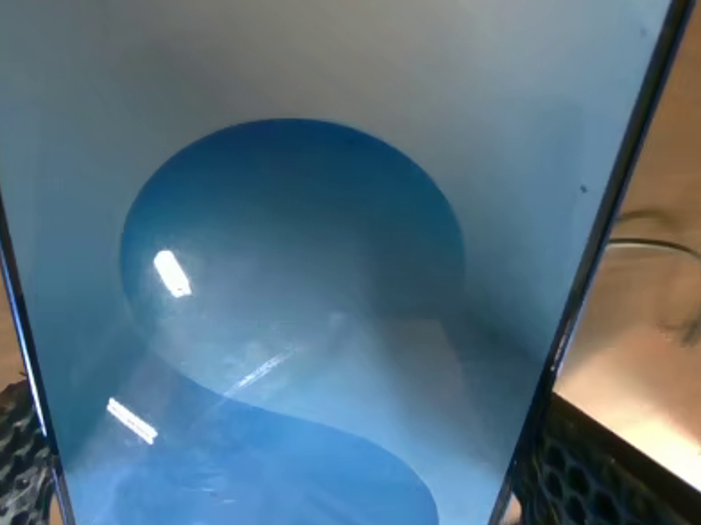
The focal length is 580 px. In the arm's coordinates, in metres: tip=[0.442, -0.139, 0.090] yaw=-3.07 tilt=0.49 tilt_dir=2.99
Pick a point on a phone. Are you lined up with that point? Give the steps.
Phone: at (309, 85)
Going straight down, the gripper lands at: (290, 418)
Gap right in the picture: about 0.001 m
Gap up in the picture: about 0.057 m
Picture right, in the arm's axes = (cos(yaw), sin(yaw)) = (cos(-3.07), sin(-3.07)) = (-0.997, -0.072)
Picture up, in the arm's axes = (-sin(yaw), cos(yaw)) = (0.072, -0.997)
Move = gap right * picture right + gap up * picture up = 0.001 * (-0.997, -0.072) + 0.057 * (0.072, -0.997) = (0.003, -0.057) m
Target = tip + move = (0.442, -0.139) + (0.003, -0.057) = (0.445, -0.196) m
Length of the move = sqrt(0.003^2 + (-0.057)^2) = 0.057 m
Lined up (within 0.02 m)? 0.057 >= 0.02, so no
